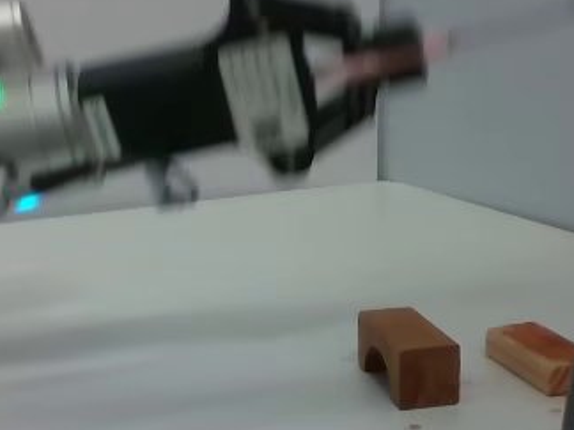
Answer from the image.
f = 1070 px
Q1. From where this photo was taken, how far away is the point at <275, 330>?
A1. Approximately 24.0 inches

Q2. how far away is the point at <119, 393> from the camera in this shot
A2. Approximately 20.5 inches

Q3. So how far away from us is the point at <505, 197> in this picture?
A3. Approximately 35.2 inches

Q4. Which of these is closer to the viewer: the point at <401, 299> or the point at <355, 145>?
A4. The point at <401, 299>

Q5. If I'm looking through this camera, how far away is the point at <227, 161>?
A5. Approximately 38.3 inches

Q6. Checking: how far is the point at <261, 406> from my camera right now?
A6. Approximately 19.7 inches

